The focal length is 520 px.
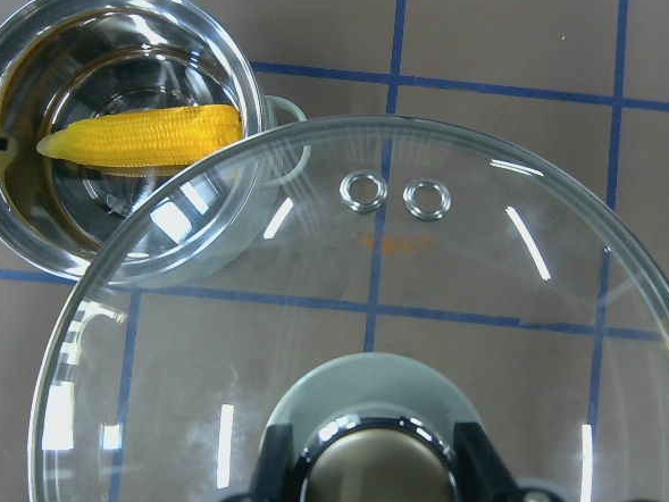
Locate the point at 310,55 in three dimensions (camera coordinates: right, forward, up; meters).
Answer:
(-0.025, 0.544, 0.203)

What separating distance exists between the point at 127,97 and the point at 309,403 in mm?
426

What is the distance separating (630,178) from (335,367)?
49.2cm

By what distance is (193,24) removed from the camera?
0.417 meters

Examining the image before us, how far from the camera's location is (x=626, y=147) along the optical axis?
541 mm

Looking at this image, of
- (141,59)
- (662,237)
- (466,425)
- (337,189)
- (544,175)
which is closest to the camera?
(466,425)

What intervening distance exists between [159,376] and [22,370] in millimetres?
381

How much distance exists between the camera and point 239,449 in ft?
0.798

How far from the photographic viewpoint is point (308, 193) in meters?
0.242

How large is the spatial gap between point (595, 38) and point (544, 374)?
0.352m

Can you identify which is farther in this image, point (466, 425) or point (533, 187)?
point (533, 187)

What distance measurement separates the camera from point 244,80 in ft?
1.345

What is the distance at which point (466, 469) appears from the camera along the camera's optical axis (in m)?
0.139

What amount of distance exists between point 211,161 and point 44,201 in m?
0.311

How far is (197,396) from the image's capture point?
0.810ft

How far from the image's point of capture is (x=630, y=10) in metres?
0.547

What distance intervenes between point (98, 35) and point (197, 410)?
0.358 meters

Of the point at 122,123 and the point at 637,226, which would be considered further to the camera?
the point at 637,226

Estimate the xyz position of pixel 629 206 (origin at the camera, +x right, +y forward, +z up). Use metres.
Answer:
(0.305, 0.539, 0.046)

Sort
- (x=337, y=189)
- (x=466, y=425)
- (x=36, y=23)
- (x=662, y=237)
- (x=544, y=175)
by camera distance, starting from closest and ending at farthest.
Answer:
1. (x=466, y=425)
2. (x=544, y=175)
3. (x=337, y=189)
4. (x=36, y=23)
5. (x=662, y=237)

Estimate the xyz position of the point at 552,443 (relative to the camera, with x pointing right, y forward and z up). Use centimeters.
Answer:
(21.4, 51.2, -18.9)

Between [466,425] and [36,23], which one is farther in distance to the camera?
[36,23]

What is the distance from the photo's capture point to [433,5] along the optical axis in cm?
54.6
